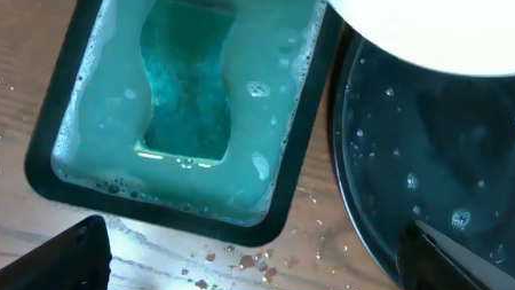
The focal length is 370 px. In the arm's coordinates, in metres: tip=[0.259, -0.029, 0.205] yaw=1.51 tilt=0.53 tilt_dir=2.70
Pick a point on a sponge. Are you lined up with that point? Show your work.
Sponge: at (185, 77)
Where the gripper would land: (197, 155)
Offset right in the picture: about -0.010 m
Offset up in the picture: about 0.063 m
Picture right, in the arm's axes = (cos(yaw), sin(yaw)) = (cos(1.51), sin(1.51)) = (0.061, 0.998)
Picture up, in the arm's axes = (-sin(yaw), cos(yaw)) = (-0.998, 0.061)
Move = offset right * picture right + offset up * picture up = -0.010 * (0.061, 0.998) + 0.063 * (-0.998, 0.061) = (-0.063, -0.006) m
New position = tip + move = (0.259, -0.029) + (-0.063, -0.006) = (0.196, -0.035) m
Length of the move = sqrt((-0.063)^2 + (-0.006)^2) = 0.063 m
Lined up (within 0.02 m)? 0.063 >= 0.02, so no
